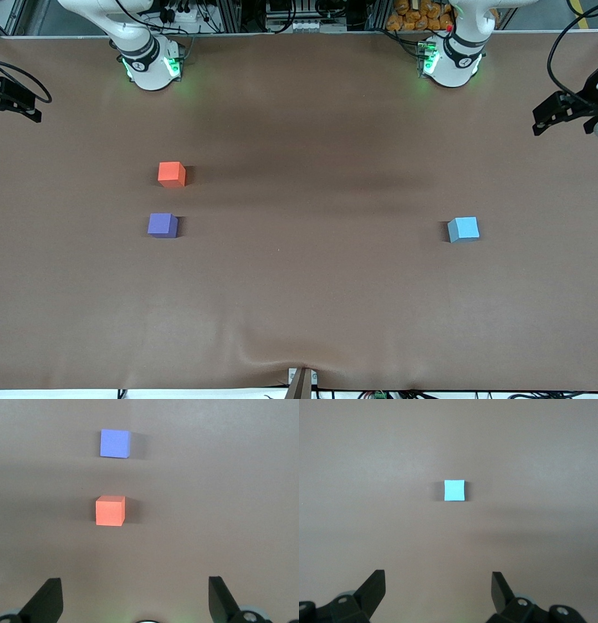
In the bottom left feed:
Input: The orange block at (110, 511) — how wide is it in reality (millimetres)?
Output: About 71 millimetres.
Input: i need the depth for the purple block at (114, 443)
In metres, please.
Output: About 0.561 metres from the camera.
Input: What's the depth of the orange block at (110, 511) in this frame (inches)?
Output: Its depth is about 23.4 inches.
